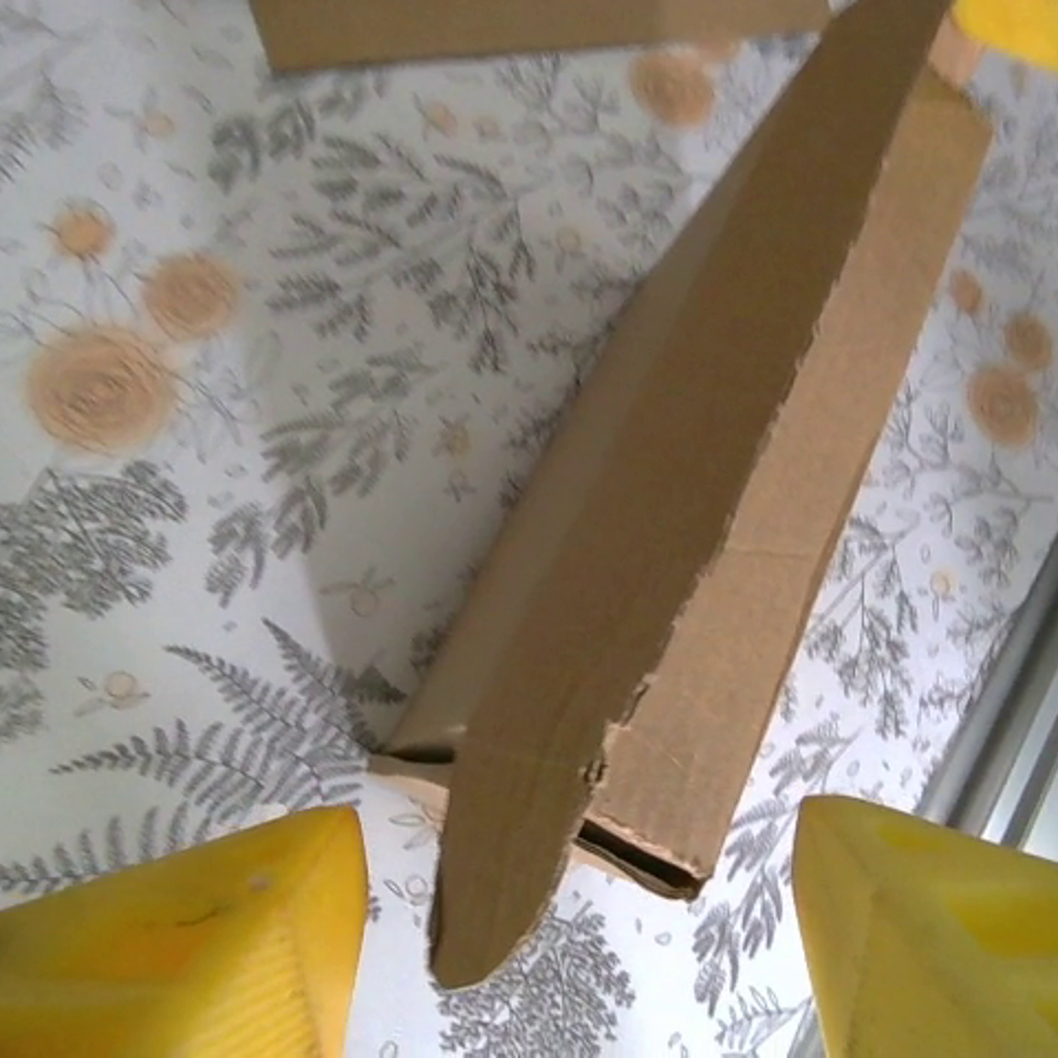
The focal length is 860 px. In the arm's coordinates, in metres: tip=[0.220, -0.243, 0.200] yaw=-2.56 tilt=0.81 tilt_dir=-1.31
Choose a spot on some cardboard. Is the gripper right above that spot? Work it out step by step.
Cardboard: pixel (589, 710)
Where the gripper would land: (546, 840)
Error right in the picture ≈ 0.007 m
Error up in the picture ≈ 0.017 m
Picture right, in the arm's axes = (cos(yaw), sin(yaw)) = (cos(-2.56), sin(-2.56)) = (-0.836, -0.549)
Picture up, in the arm's axes = (-sin(yaw), cos(yaw)) = (0.549, -0.836)
Move = error right × picture right + error up × picture up = 0.007 × (-0.836, -0.549) + 0.017 × (0.549, -0.836) = (0.003, -0.018) m
New position = tip + move = (0.220, -0.243) + (0.003, -0.018) = (0.223, -0.261) m
Length of the move = √(0.003² + (-0.018)²) = 0.018 m
Lined up (within 0.02 m)? 0.018 < 0.02, so yes
